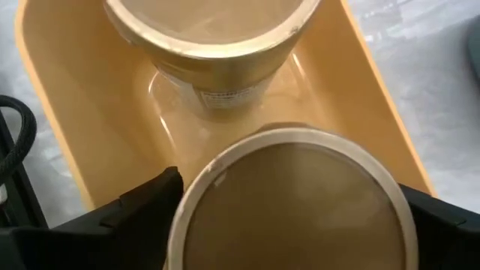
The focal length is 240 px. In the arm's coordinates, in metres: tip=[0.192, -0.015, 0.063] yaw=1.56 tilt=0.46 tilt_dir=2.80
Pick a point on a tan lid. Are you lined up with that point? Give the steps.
Tan lid: at (301, 208)
Going straight down, the gripper lands at: (264, 179)
Error right in the image ≈ 0.000 m
Error up in the image ≈ -0.004 m
Image right, in the arm's axes = (cos(yaw), sin(yaw)) = (cos(1.56), sin(1.56)) = (0.011, 1.000)
Image up, in the arm's axes = (-sin(yaw), cos(yaw)) = (-1.000, 0.011)
Move = error right × image right + error up × image up = 0.000 × (0.011, 1.000) + (-0.004) × (-1.000, 0.011) = (0.004, 0.000) m
Target = tip + move = (0.192, -0.015) + (0.004, 0.000) = (0.196, -0.015) m
Distance to move = √(0.004² + 0.000²) = 0.004 m
Lined up (within 0.02 m)? 0.004 < 0.02, so yes
